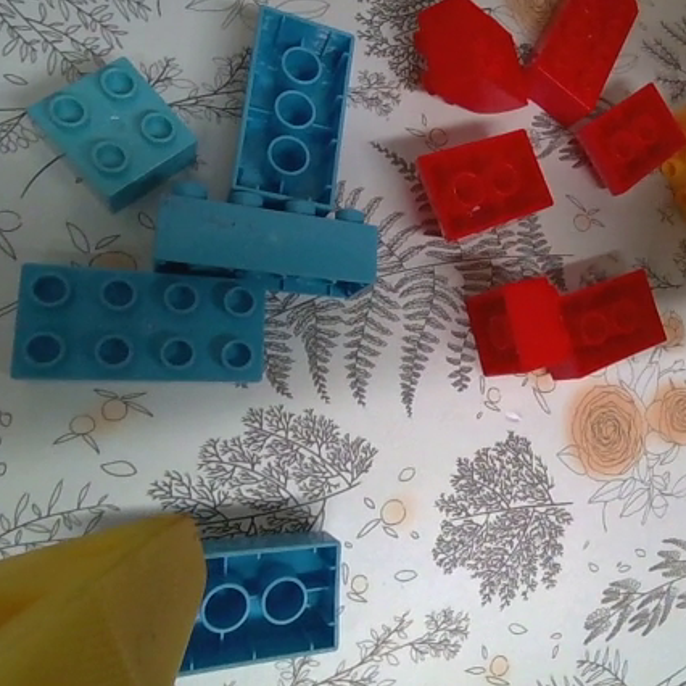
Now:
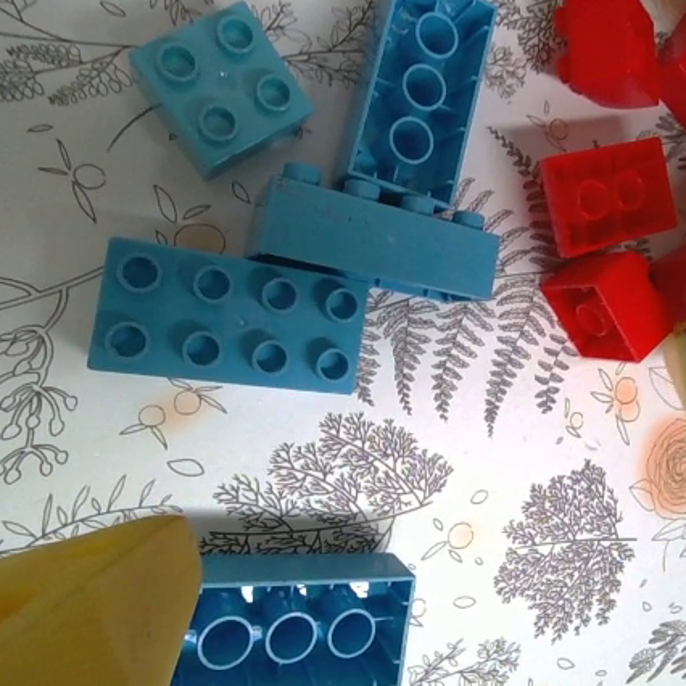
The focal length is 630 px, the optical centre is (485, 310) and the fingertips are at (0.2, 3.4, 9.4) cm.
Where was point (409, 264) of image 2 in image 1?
[294, 258]
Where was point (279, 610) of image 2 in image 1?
[211, 582]
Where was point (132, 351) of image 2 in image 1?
[48, 358]
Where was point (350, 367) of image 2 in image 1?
[253, 355]
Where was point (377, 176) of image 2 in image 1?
[260, 188]
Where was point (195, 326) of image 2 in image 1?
[106, 332]
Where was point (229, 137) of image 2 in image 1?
[121, 169]
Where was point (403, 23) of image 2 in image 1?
[276, 61]
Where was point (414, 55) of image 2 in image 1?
[283, 84]
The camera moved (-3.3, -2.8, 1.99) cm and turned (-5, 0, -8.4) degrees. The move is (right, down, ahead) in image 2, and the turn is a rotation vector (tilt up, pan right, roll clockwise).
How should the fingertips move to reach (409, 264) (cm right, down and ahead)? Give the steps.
Same point in image 1: (294, 258)
Lens distortion: small
With the camera's turn undone = (294, 258) rotated by (5, 0, 8.4) degrees = (305, 174)
Disparity in x = 305 - 409 = -104 px
Pixels from centre = 305 - 485 = -180 px
Depth = (focal length * move right - pixels from centre * move ahead) / disparity = (630 * (-3.3) - (-180) * 1.99) / (-104) = (-2079 - (-358.2)) / (-104) = -1720.8 / (-104) = 16.5 cm
Right of the camera = (x - centre x) * depth / focal length = (409 - 485) * 16.5 / 630 = -2.0 cm
Down from the camera = (y - centre y) * depth / focal length = (264 - 310) * 16.5 / 630 = -1.2 cm
Offset = (right, down, depth) - fingertips = (-2.0, -1.2, 16.5) - (0.2, 3.4, 9.4) = (-2.2, -4.6, 7.1) cm
Between the fingers? no
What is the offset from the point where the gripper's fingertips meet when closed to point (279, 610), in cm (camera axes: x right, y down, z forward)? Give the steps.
Same point in image 1: (211, 582)
Lens distortion: small
With the camera's turn undone = (211, 582) rotated by (5, 0, 8.4) degrees = (187, 478)
Disparity in y = 478 - 610 = -132 px
Pixels from centre = 478 - 310 = 168 px
Depth = (focal length * move down - pixels from centre * move ahead) / disparity = (630 * (-2.8) - 168 * 1.99) / (-132) = (-1764 - 334.32) / (-132) = -2098.32 / (-132) = 15.9 cm
Right of the camera = (x - centre x) * depth / focal length = (279 - 485) * 15.9 / 630 = -5.2 cm
Down from the camera = (y - centre y) * depth / focal length = (610 - 310) * 15.9 / 630 = 7.6 cm
Offset = (right, down, depth) - fingertips = (-5.2, 7.6, 15.9) - (0.2, 3.4, 9.4) = (-5.4, 4.2, 6.5) cm
Between the fingers? no
